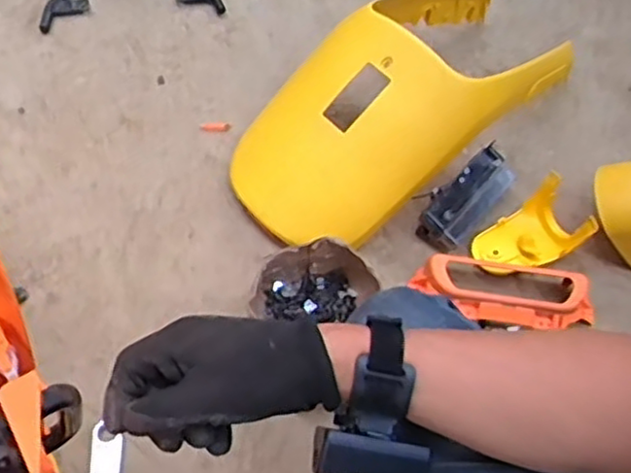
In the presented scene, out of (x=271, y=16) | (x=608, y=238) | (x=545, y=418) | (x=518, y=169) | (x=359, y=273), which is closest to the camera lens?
(x=545, y=418)

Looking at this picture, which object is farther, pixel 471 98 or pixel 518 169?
pixel 518 169

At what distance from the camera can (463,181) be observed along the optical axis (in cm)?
110.5

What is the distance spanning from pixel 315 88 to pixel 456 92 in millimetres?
208

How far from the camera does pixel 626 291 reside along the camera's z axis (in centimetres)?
103.5

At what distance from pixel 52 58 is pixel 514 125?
32.45 inches

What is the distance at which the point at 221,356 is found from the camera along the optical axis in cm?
41.4

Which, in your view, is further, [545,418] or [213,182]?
[213,182]

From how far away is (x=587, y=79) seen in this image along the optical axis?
133.3 centimetres

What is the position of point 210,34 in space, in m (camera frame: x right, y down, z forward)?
(-0.196, -0.377, 1.291)

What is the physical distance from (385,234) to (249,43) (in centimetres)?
48.8

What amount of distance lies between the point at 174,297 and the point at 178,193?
18.6 cm

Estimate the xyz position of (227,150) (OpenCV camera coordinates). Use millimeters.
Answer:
(-144, -143, 1143)

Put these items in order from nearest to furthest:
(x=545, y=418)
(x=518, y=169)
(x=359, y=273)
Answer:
(x=545, y=418), (x=359, y=273), (x=518, y=169)

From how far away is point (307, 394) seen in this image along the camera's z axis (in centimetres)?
41.6

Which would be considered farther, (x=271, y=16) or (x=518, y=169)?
(x=271, y=16)

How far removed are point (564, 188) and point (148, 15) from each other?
32.53 inches

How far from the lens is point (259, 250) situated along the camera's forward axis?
1.032 meters

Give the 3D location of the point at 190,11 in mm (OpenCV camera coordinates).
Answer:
(-242, -435, 1336)

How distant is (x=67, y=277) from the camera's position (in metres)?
1.013

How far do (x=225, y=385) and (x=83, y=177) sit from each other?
2.577 ft

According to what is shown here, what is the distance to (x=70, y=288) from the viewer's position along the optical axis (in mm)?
1005

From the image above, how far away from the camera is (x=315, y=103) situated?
1.033m
